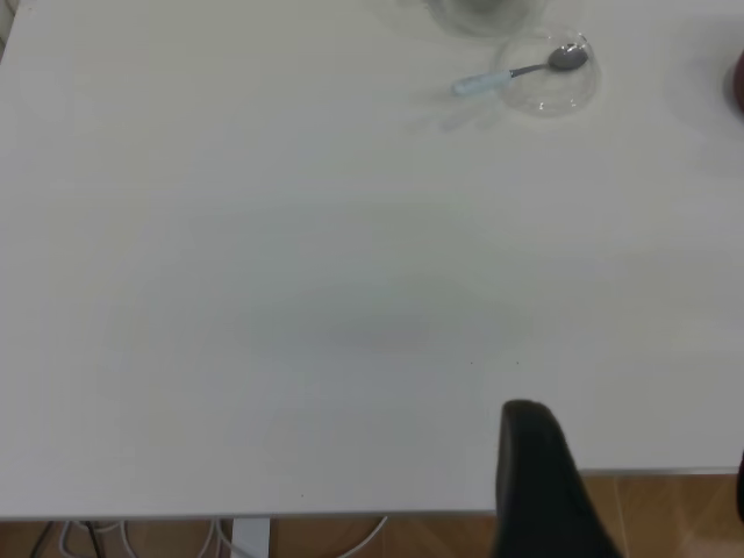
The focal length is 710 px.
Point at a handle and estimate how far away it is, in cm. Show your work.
Pixel: (477, 84)
Edge pixels: (453, 90), (510, 75)
Apparent span = sqrt((510 - 453)^2 + (90 - 75)^2) = 59 px
True span: about 5.1 cm
Depth = focal length * true span / apparent span = 710 * 5.1 / 59 = 61.4 cm
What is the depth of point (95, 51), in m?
0.610
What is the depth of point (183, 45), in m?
0.613
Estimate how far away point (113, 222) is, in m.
0.539
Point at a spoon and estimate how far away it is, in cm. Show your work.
Pixel: (566, 58)
Edge pixels: (456, 94), (585, 52)
Apparent span = sqrt((585 - 456)^2 + (94 - 52)^2) = 136 px
True span: about 11.7 cm
Depth = focal length * true span / apparent span = 710 * 11.7 / 136 = 61.1 cm
